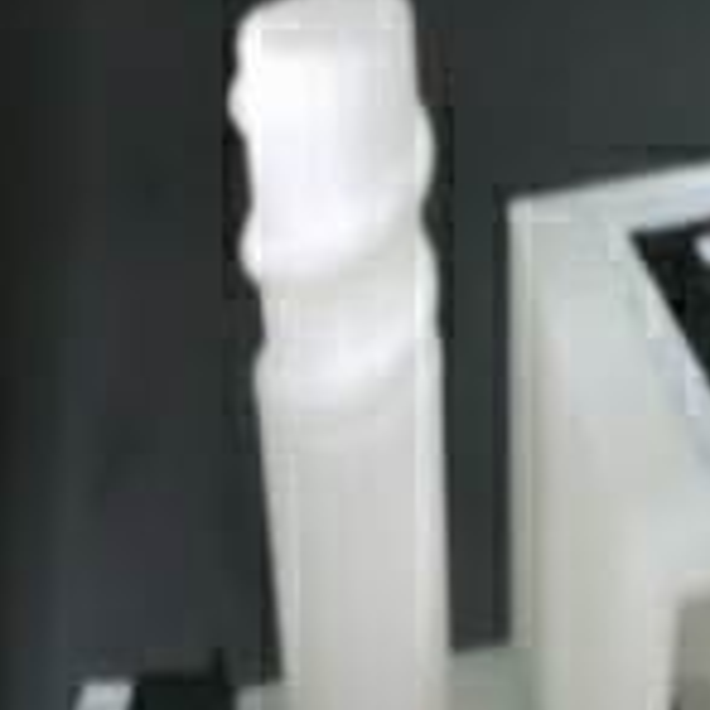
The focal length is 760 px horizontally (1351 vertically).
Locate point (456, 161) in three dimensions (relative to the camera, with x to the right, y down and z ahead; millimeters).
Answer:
(26, -28, 194)

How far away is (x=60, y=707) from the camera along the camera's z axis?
174mm

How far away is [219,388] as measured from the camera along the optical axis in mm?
186

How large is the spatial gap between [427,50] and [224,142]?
0.055 meters

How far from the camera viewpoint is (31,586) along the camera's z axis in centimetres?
17.9

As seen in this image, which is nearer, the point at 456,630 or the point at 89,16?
the point at 456,630

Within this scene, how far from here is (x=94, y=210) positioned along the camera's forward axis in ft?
0.636

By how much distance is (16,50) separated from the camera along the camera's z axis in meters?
0.201

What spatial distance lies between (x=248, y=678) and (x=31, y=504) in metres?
0.058

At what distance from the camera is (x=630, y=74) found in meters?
0.197

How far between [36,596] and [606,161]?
151 millimetres

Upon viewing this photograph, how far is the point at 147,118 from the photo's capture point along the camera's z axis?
19.8cm

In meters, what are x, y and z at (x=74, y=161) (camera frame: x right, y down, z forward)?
(-0.072, -0.028, 0.196)

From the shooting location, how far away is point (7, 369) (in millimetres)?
187

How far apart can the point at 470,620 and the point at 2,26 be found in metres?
0.149
